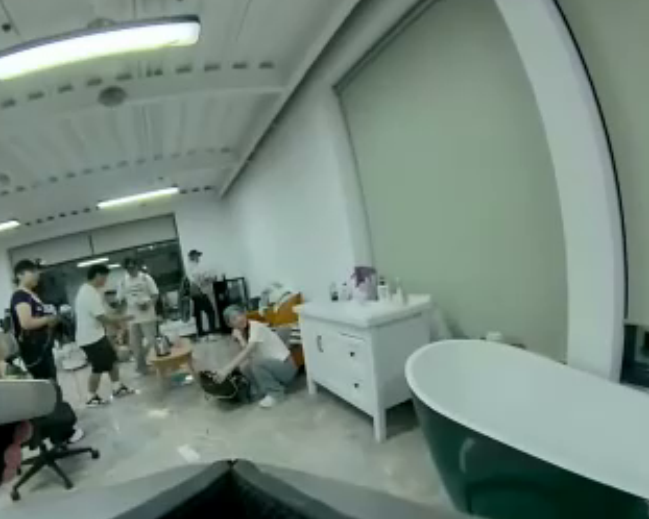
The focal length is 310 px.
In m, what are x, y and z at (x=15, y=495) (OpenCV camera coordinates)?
(-1.849, 1.465, 0.988)

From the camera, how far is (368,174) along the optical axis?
2579mm

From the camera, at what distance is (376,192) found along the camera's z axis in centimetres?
253.3

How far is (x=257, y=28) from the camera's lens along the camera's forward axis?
6.828 ft

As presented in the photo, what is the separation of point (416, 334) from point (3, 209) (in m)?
5.246

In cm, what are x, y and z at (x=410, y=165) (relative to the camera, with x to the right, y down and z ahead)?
(59.0, -63.6, 219.5)

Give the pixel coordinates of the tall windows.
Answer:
[447,165]

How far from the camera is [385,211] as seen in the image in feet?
8.169

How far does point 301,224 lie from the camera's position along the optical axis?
132.89 inches

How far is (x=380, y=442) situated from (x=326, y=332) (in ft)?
2.679

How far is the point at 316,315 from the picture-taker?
2279mm

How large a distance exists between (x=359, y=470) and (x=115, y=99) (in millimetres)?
2775

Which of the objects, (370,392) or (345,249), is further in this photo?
(345,249)

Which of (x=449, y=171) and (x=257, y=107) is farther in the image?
(x=257, y=107)

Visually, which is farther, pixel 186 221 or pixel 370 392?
pixel 186 221

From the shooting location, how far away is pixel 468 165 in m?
1.808

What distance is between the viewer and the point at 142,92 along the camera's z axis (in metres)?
2.125

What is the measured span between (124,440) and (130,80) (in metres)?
2.951
